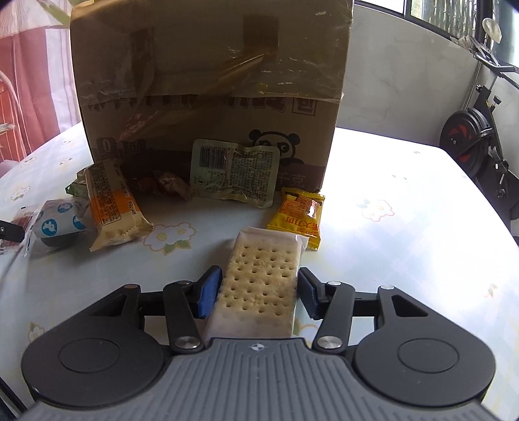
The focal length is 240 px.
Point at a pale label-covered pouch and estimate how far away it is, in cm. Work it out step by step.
Pixel: (235, 171)
Edges: (190, 169), (276, 178)
Size in the image = sqrt((276 - 190)^2 + (178 - 169)^2) = 86 px
Physical size ≈ 8.5 cm
Distance from the camera = focal length * physical size / size in the image = 240 * 8.5 / 86 = 23.7 cm
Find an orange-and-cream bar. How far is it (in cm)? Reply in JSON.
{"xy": [112, 203], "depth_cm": 17.8}
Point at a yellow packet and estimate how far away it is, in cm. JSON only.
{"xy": [298, 215], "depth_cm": 20.5}
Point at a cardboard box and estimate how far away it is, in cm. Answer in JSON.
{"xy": [211, 81], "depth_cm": 18.2}
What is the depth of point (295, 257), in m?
0.136
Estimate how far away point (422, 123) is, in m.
1.335
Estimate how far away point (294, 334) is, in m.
0.136
